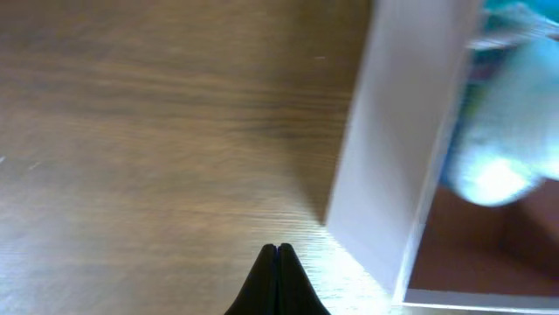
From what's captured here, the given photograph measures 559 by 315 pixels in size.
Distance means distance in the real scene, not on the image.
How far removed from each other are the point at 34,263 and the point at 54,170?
6.4cm

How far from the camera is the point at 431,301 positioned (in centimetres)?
15.6

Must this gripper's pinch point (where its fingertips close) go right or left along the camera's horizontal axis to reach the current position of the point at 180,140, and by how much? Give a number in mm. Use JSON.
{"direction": "left", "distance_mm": 66}

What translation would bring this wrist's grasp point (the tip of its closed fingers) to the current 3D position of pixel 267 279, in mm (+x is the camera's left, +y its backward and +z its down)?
(2, 26, -4)

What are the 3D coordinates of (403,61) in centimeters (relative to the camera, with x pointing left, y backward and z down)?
(-7.2, -16.5, -5.6)

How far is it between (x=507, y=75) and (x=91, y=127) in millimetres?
226

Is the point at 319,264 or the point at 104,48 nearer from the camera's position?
the point at 104,48

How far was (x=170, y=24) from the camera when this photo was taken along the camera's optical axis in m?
0.177

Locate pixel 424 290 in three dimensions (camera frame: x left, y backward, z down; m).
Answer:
(-0.083, -0.161, 0.076)

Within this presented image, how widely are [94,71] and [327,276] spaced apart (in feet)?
0.741

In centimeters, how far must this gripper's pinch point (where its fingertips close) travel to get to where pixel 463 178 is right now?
9.7

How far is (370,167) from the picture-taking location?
18.0cm

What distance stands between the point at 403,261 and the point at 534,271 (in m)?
0.186

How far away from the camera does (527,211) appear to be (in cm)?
25.9

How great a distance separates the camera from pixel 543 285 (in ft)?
0.699

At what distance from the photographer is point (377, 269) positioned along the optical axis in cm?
15.8

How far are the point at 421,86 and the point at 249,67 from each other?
0.354 feet

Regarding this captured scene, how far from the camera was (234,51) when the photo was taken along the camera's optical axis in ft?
0.619

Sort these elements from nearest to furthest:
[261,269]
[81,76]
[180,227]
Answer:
[261,269] < [81,76] < [180,227]

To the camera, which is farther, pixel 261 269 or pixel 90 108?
pixel 90 108

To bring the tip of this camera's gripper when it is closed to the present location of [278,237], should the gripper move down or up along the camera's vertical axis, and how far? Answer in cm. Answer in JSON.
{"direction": "down", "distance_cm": 2.8}

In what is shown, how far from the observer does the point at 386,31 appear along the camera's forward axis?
0.188 m

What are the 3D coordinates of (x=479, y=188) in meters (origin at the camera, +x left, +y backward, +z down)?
(-0.092, -0.131, 0.014)

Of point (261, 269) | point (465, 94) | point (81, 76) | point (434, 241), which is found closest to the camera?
point (261, 269)

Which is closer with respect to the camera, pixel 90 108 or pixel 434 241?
pixel 90 108

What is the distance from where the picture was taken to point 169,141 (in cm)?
18.9

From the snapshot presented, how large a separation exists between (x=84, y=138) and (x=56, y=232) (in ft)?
0.211
